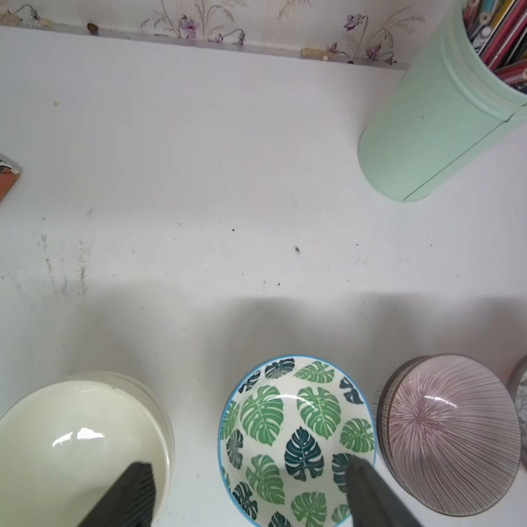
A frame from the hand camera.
The z-distance from the camera to the leaf bowl @ <296, 432> is 291mm.
Measured along the approach axis, the fingertips are short of the cream bowl @ <73, 457> by 103mm.
To line the gripper up with the leaf bowl @ <296, 432>, it needs to move 40mm to the right.
To center on the cream bowl @ <73, 457>, the arm must translate left.
